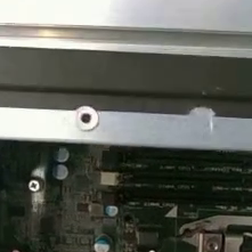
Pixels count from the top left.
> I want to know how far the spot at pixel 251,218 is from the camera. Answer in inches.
It's 9.4 inches away.
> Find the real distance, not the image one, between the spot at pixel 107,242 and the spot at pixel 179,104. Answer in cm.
Best guess: 16.4 centimetres.
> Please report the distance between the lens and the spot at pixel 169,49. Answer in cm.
Depth: 26.6 centimetres.
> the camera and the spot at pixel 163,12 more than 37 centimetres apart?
no
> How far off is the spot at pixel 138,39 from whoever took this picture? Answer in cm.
26.7 centimetres.
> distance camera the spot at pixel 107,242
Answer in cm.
I'd estimate 24.0 centimetres.
